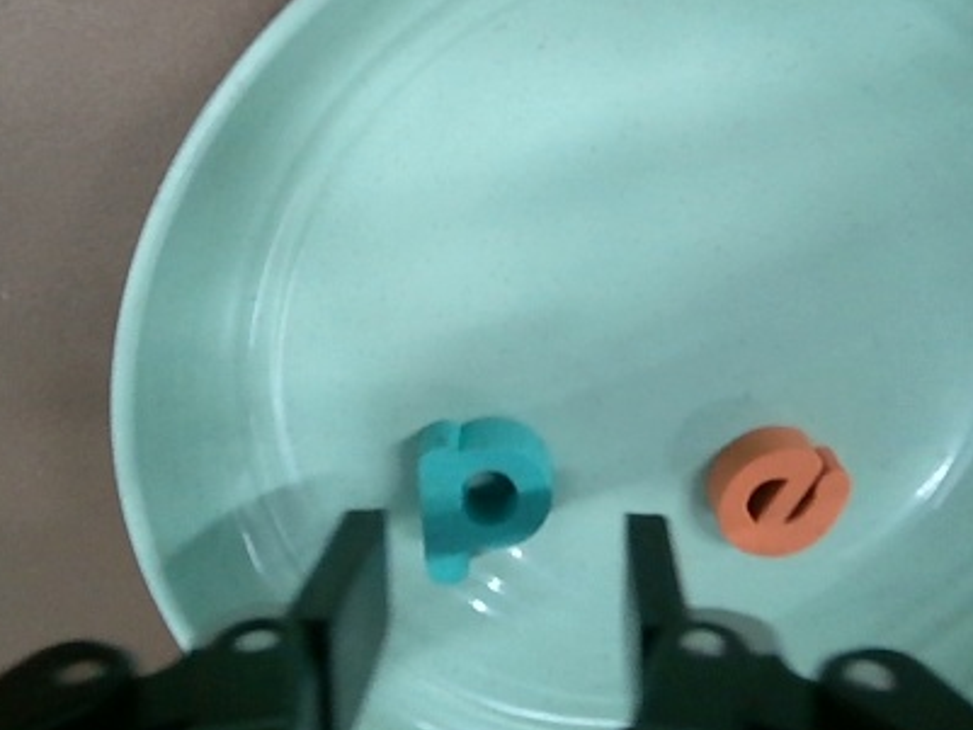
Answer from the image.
Q: Give the vertical distance between the gripper's pointing direction and the green plate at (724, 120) in the hand-mounted camera view. In cm, please. Tell me briefly.
A: Nudge it 7.8 centimetres up.
Q: To center the gripper on the green plate, go left or right? Tell me briefly.
A: I'd say right.
Q: how far forward must the claw go to be level with the green plate
In cm, please. Tell me briefly.
A: Something like 0.5 centimetres.
